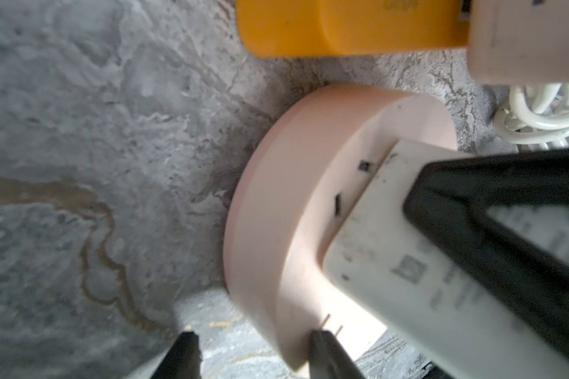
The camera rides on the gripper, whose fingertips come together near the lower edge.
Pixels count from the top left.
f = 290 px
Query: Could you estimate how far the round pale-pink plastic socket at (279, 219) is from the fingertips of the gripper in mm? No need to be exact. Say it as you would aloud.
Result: forty-five millimetres
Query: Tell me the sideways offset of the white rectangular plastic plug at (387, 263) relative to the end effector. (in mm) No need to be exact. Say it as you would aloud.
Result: thirty-four millimetres right
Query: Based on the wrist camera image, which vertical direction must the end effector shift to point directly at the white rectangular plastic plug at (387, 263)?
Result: up
